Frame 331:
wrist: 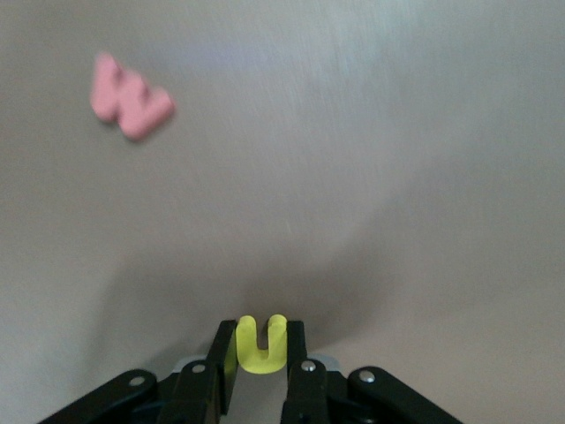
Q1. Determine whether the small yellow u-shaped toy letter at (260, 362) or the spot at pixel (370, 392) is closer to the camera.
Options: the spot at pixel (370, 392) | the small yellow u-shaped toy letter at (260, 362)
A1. the spot at pixel (370, 392)

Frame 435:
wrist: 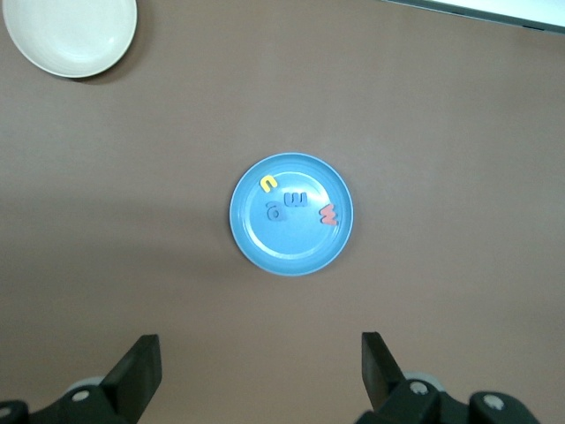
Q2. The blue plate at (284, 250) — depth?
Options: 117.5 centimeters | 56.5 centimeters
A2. 56.5 centimeters

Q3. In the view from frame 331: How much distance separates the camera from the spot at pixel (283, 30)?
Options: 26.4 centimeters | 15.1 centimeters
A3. 15.1 centimeters

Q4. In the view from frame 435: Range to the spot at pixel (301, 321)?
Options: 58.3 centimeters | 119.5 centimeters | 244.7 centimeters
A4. 58.3 centimeters

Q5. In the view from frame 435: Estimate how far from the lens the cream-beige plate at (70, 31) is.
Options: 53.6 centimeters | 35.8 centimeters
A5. 53.6 centimeters

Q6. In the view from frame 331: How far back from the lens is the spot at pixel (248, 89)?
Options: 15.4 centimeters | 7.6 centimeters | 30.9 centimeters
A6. 15.4 centimeters

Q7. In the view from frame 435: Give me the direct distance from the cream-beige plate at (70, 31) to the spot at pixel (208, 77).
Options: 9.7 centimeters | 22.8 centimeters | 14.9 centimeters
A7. 22.8 centimeters

